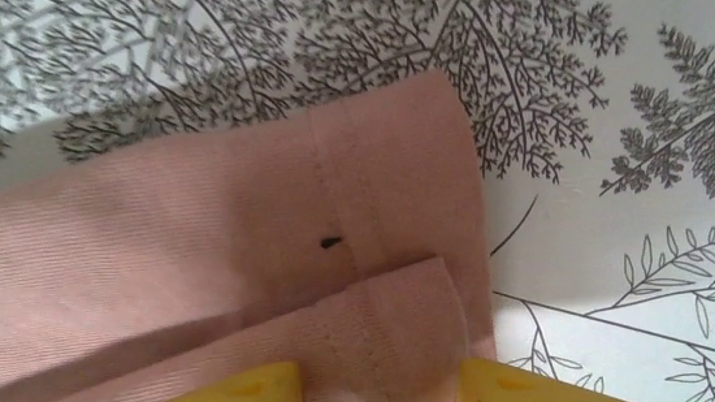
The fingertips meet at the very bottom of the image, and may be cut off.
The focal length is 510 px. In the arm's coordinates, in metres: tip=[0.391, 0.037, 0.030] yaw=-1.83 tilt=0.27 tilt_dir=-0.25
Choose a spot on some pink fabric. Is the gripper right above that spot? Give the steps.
Pink fabric: at (105, 268)
Spot straight below the gripper: (380, 383)
Gap right in the picture ≈ -0.048 m
Gap up in the picture ≈ 0.024 m
Picture right, in the arm's axes = (cos(yaw), sin(yaw)) = (cos(-1.83), sin(-1.83)) = (-0.256, -0.967)
Picture up, in the arm's axes = (-sin(yaw), cos(yaw)) = (0.967, -0.256)
Move = gap right × picture right + gap up × picture up = -0.048 × (-0.256, -0.967) + 0.024 × (0.967, -0.256) = (0.035, 0.040) m
Goal = tip + move = (0.391, 0.037) + (0.035, 0.040) = (0.426, 0.077) m
Distance to move = √(0.035² + 0.040²) = 0.053 m
Lined up (within 0.02 m)? 0.053 ≥ 0.02, so no
